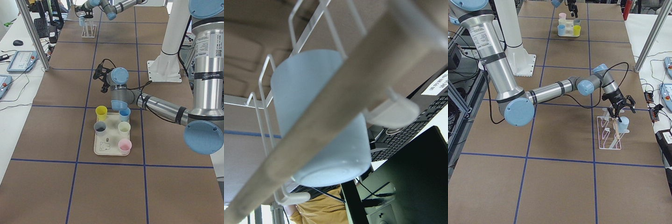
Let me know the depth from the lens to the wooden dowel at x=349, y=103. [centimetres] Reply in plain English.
That's 5.9 cm.
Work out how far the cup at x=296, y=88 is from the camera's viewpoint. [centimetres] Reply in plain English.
14.6 cm from the camera.
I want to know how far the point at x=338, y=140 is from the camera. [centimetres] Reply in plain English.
It's roughly 13.0 cm from the lens.
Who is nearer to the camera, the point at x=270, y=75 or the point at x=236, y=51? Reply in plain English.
Looks like the point at x=236, y=51.
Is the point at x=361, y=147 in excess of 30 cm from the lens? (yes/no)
no
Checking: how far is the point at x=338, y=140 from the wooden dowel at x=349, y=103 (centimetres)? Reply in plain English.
Around 7.4 cm.
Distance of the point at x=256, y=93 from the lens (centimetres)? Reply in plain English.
28.6 cm.
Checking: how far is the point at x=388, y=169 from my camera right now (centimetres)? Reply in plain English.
57.5 cm, roughly.
